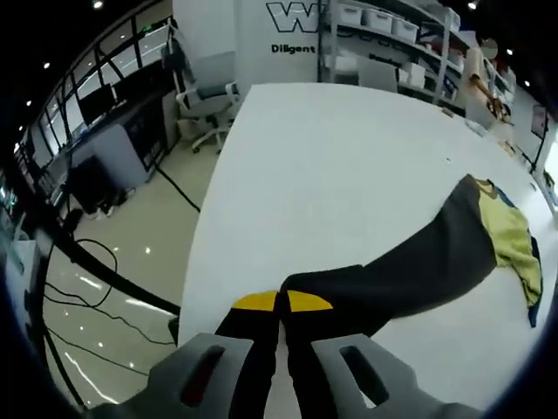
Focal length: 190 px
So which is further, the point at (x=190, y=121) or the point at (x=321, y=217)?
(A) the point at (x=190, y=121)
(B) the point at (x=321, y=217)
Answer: A
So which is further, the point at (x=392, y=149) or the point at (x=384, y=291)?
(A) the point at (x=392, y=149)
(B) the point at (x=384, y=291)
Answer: A
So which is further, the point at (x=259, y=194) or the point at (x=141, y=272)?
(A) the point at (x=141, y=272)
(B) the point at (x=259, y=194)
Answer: A
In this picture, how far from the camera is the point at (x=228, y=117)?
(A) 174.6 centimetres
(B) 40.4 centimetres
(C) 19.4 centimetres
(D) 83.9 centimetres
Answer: A
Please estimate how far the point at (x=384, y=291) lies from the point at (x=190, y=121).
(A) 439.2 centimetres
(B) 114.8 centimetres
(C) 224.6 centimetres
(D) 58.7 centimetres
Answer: C
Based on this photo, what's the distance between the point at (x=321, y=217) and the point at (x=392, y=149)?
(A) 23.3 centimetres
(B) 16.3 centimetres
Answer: A
